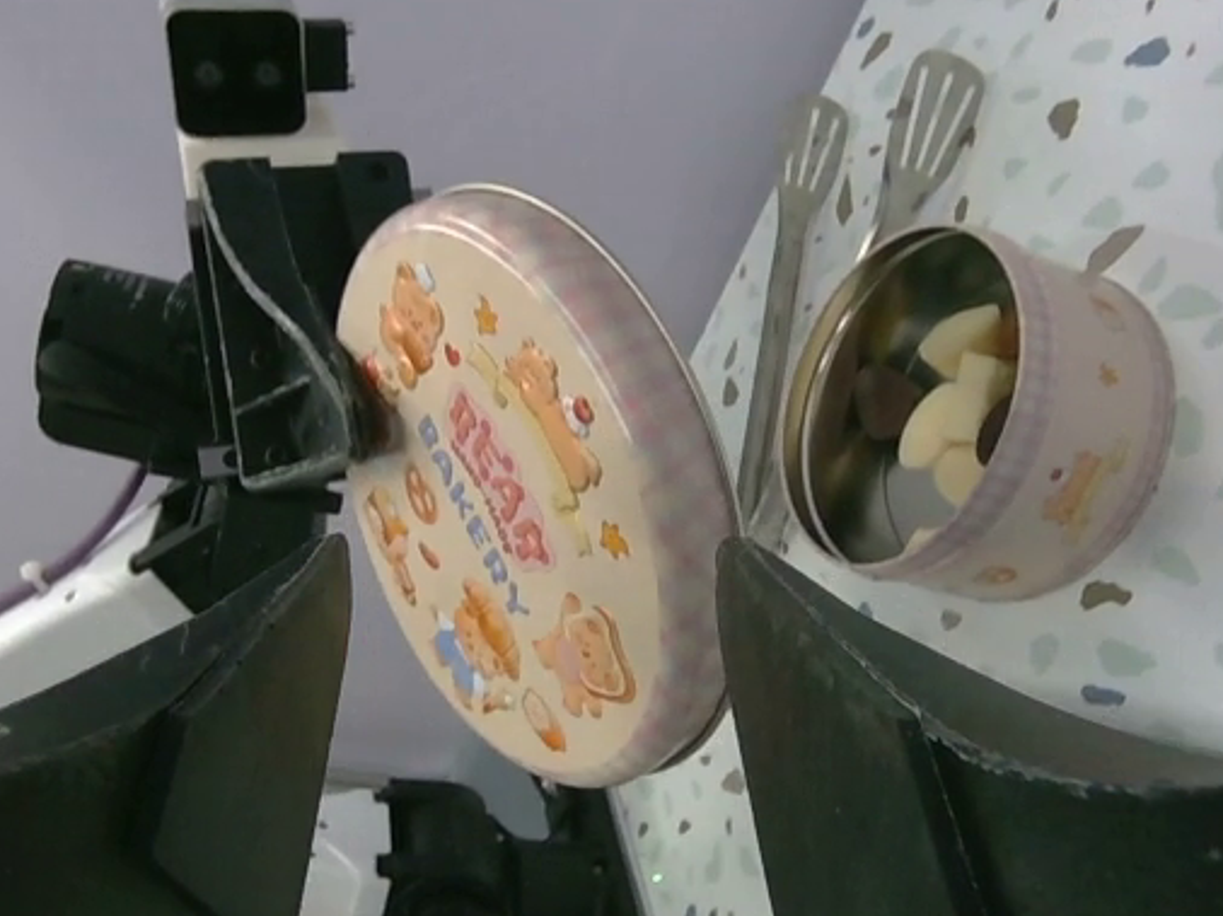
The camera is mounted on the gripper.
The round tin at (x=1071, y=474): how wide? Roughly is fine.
15 cm
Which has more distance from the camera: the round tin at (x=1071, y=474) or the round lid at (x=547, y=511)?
The round tin
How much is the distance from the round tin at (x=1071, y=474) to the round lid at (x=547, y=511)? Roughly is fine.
21 cm
